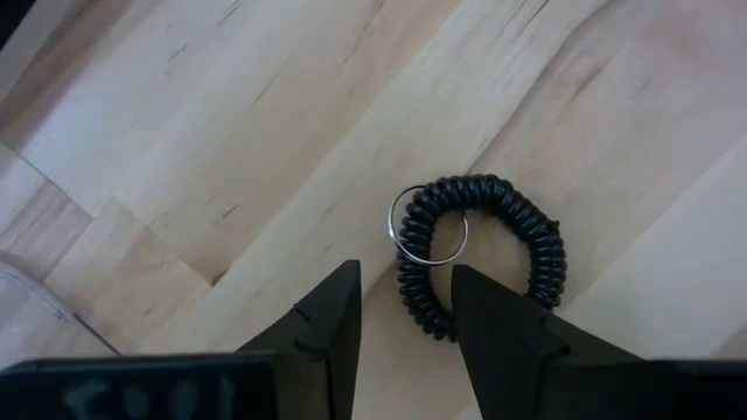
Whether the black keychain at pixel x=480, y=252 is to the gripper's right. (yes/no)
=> yes
